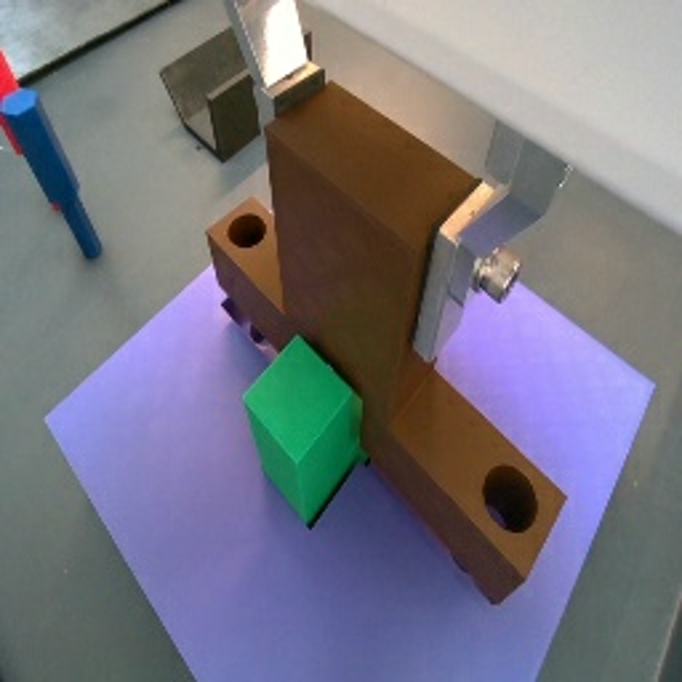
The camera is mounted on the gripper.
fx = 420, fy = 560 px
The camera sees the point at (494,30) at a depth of 2.5 inches.
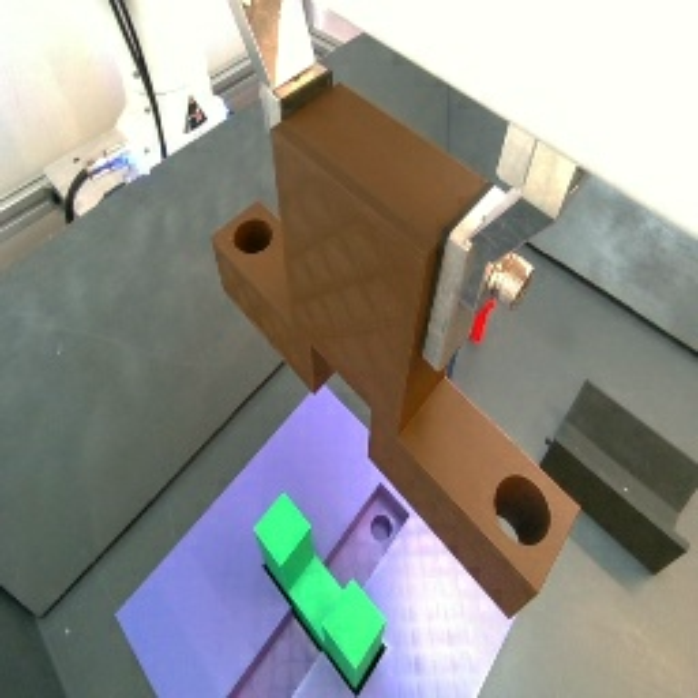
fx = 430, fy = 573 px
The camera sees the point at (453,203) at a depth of 4.7 inches.
